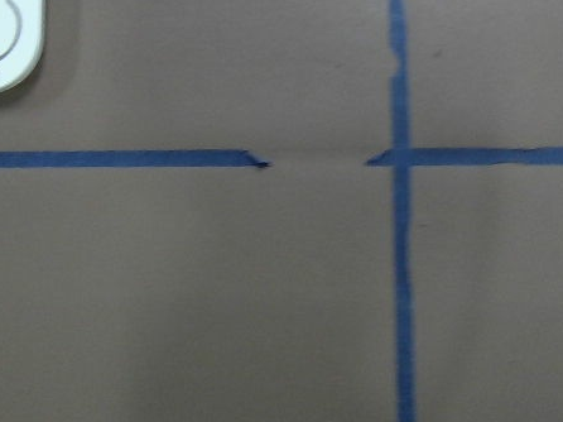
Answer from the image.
Between the point at (109, 327) and the point at (245, 212), how far is it, in inches? My estimate is 4.0 inches.
Between the point at (80, 324) and the point at (547, 329), how far is it, in inches? My estimate is 10.2 inches.
Between the point at (485, 168) and the point at (109, 153), how far is it, in inches? My estimate is 8.4 inches.
If I'm looking through this camera, how far away is the point at (485, 168), in inches? 12.5 inches from the camera.
